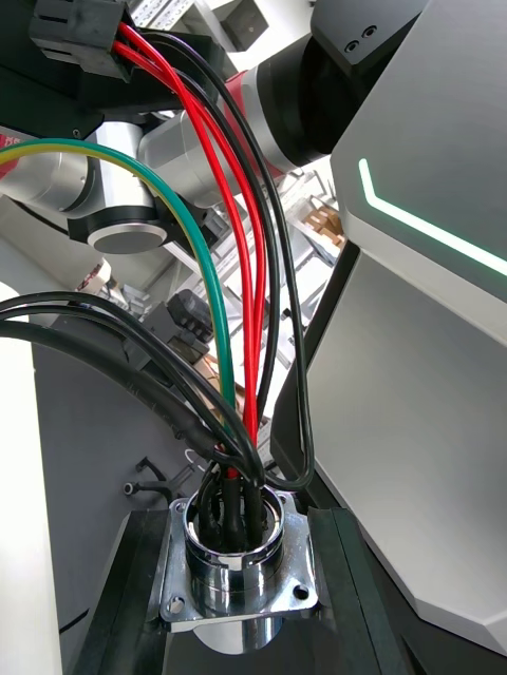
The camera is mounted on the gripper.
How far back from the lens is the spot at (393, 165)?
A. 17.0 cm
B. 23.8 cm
A
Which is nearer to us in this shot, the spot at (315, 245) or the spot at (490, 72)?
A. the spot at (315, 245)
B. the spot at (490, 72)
B
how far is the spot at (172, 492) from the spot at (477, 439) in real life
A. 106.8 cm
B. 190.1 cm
B
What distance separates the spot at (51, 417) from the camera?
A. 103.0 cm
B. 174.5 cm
B
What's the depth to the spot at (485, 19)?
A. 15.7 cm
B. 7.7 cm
A
